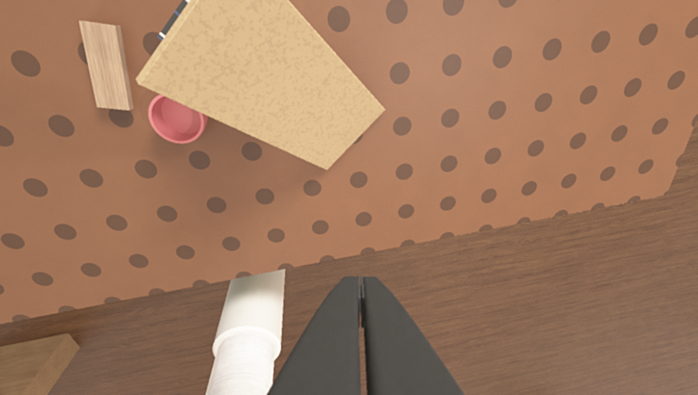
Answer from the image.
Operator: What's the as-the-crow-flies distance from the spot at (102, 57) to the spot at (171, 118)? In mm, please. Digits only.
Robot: 67
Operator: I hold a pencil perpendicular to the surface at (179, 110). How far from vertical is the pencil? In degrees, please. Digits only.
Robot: 0
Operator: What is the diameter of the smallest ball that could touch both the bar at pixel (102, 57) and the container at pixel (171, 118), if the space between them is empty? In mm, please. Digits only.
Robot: 22
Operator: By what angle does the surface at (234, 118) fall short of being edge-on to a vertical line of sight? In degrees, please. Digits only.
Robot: 51
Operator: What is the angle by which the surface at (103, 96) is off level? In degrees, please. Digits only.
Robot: 0
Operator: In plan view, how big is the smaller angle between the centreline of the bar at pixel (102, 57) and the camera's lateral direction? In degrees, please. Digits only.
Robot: 82
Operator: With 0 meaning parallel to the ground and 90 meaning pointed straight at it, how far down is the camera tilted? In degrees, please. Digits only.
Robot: 61
